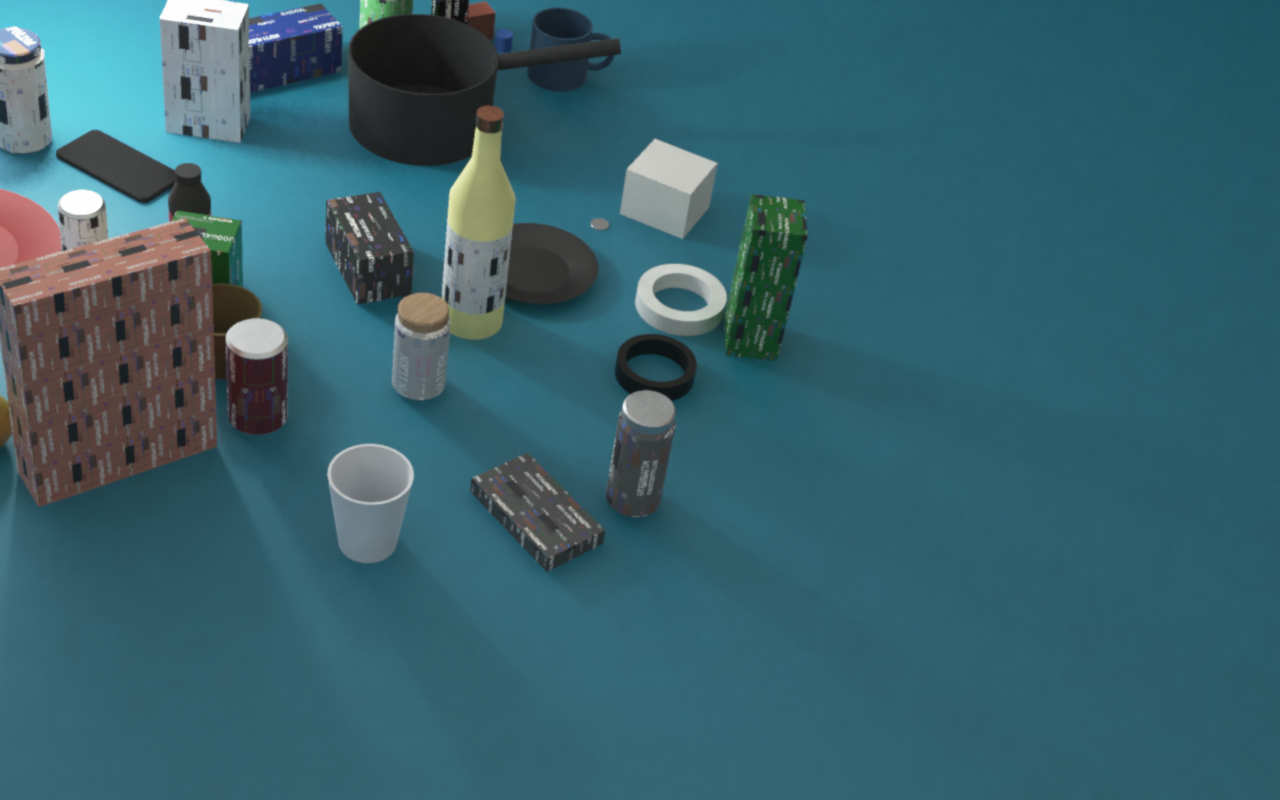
What distance separates the cup at [369, 482] from the box at [369, 247] (feet)? Return JSON.
Answer:
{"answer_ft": 1.3}
Measure how far point [233, 149] and the plate at [548, 264] are from each other. I need it in feet. Return JSON.
Answer:
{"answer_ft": 1.5}
Find the distance between the plate at [548, 264] and the camera. I need it in feet. Return JSON.
Answer:
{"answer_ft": 7.7}
For point [476, 14] and the box at [369, 247], which is farther from the camera? Return JSON.
Answer:
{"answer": "point [476, 14]"}
What's the range from the camera to the cup at [369, 482] (feet)? Return JSON.
Answer:
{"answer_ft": 6.4}
